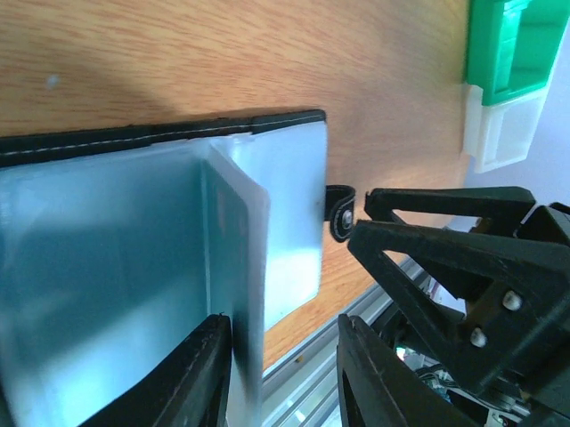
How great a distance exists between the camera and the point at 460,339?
0.140 m

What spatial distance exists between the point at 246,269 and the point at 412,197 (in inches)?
5.07

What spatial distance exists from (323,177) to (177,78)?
0.085 metres

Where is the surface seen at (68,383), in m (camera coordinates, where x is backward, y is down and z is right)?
(-0.090, 0.045, -0.056)

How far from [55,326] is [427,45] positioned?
0.987 ft

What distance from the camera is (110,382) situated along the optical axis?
9.9cm

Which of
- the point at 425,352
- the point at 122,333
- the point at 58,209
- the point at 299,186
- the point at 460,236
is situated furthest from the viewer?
the point at 425,352

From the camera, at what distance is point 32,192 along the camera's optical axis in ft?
0.239

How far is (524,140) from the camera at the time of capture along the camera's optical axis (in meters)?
0.482

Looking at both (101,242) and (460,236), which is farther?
(460,236)

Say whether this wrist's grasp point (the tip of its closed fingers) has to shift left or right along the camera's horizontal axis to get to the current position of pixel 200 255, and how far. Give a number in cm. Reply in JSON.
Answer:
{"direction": "left", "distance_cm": 2.8}

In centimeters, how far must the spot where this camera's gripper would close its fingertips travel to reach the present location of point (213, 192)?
4.6

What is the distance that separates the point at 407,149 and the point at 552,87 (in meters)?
0.414

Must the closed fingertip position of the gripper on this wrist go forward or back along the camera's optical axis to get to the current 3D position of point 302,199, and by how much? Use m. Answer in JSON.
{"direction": "forward", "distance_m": 0.062}

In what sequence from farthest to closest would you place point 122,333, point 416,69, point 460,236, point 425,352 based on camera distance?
point 425,352
point 416,69
point 460,236
point 122,333

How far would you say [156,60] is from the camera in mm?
99

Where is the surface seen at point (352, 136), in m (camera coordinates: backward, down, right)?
(-0.210, -0.045, 0.042)

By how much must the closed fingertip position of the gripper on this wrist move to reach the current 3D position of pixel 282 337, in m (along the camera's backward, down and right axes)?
(-0.108, 0.040, 0.000)

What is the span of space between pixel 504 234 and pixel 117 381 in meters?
0.181

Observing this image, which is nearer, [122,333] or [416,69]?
[122,333]

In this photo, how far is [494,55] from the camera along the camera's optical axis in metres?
0.350

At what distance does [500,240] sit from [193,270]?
0.112 m

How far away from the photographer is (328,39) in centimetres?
16.4

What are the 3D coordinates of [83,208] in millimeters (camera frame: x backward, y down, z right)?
(-83, -1, -48)

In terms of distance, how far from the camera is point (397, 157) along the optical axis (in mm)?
285

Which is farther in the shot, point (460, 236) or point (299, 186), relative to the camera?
point (299, 186)

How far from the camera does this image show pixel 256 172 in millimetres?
129
